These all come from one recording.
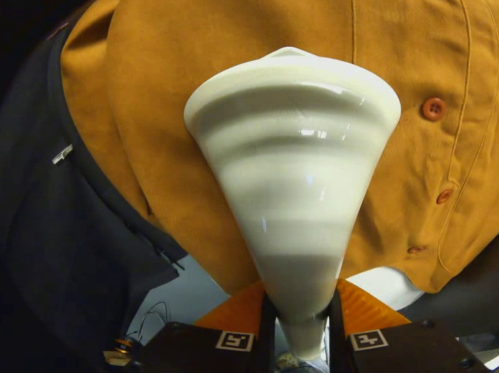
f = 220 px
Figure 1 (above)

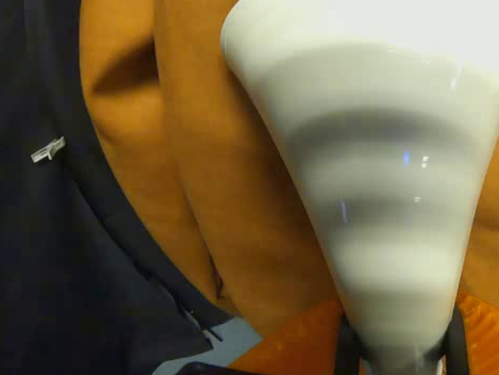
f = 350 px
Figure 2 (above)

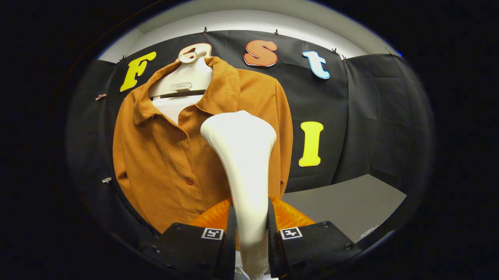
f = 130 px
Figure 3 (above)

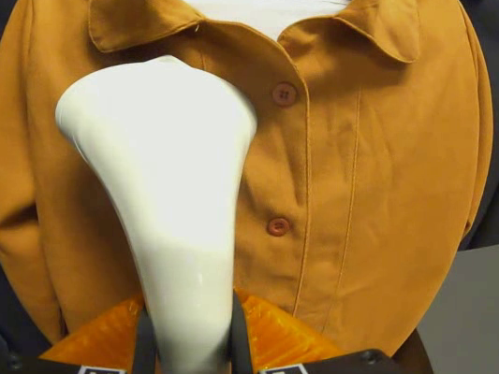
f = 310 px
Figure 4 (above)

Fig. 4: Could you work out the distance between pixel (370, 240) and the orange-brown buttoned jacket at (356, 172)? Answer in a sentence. The segment joining pixel (370, 240) and the orange-brown buttoned jacket at (356, 172) has a length of 6.4 centimeters.
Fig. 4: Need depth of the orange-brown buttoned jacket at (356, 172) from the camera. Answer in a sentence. Measured from the camera, the orange-brown buttoned jacket at (356, 172) is 19.9 centimeters away.
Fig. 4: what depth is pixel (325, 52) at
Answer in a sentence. Seen from the camera, pixel (325, 52) lies at a depth of 16.1 centimeters.
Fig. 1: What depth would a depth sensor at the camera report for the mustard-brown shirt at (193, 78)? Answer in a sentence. The mustard-brown shirt at (193, 78) has a depth from the camera of 9.5 centimeters.
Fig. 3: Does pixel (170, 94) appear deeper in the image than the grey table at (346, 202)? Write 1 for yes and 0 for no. 0
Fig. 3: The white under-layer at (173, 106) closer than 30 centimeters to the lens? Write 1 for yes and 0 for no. 1
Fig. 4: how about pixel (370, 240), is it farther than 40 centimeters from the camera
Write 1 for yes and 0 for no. 0
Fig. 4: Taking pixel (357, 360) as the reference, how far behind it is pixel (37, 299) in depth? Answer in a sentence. Along the optical axis, pixel (37, 299) is offset behind pixel (357, 360) by 14.5 centimeters.
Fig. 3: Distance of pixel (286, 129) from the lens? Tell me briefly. Pixel (286, 129) lies at roughly 24.0 centimeters from the camera.
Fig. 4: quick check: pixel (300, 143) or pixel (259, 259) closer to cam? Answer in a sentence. Comparing how far pixel (300, 143) and pixel (259, 259) are from the camera, the nearer is pixel (300, 143).
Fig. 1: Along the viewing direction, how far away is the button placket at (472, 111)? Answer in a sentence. Looking through the camera, the button placket at (472, 111) is about 6.7 centimeters away.
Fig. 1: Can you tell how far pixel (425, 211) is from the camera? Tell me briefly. Along the camera's viewing axis, pixel (425, 211) is 12.0 centimeters out.
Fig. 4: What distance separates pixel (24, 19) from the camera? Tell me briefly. The camera depth at pixel (24, 19) is 15.0 centimeters.
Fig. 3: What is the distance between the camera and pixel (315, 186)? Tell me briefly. The range from the camera to pixel (315, 186) is 84.0 centimeters.
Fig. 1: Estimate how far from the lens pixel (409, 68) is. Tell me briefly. Pixel (409, 68) lies at roughly 6.9 centimeters from the camera.
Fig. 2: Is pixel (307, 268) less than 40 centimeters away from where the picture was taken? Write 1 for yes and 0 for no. 1
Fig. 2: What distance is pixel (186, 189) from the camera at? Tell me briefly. The z-distance from the camera to pixel (186, 189) is 18.3 centimeters.
